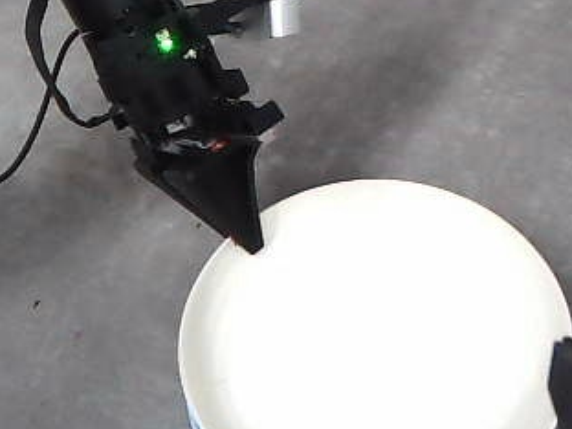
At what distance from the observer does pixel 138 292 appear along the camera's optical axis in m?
0.544

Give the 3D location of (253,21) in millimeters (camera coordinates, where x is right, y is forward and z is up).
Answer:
(-18, 447, 106)

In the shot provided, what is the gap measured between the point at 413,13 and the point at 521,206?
8.20 inches

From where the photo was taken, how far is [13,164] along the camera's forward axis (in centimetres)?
61.3

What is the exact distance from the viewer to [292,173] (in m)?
0.589

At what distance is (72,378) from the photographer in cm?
51.4

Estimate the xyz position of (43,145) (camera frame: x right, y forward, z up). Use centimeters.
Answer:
(-19.1, 63.8, 5.4)

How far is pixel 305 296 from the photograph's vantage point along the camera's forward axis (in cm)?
48.1

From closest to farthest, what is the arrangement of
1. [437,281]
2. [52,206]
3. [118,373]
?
[437,281], [118,373], [52,206]

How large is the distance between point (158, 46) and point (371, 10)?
320 mm

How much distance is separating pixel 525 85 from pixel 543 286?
0.694 feet

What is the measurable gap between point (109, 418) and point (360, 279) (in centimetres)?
17.1

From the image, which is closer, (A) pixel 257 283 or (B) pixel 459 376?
(B) pixel 459 376

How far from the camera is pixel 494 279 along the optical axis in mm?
463

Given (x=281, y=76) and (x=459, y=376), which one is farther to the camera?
(x=281, y=76)

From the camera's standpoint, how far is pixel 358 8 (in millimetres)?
685

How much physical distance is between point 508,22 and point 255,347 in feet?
1.135

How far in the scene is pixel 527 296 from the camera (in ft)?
1.483

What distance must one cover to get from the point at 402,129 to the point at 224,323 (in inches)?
8.40

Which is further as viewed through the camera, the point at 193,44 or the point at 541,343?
the point at 541,343

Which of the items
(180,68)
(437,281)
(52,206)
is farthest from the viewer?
(52,206)

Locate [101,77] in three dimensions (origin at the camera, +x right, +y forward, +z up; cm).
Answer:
(-9.5, 41.9, 7.1)

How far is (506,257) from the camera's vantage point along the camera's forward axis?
18.17 inches
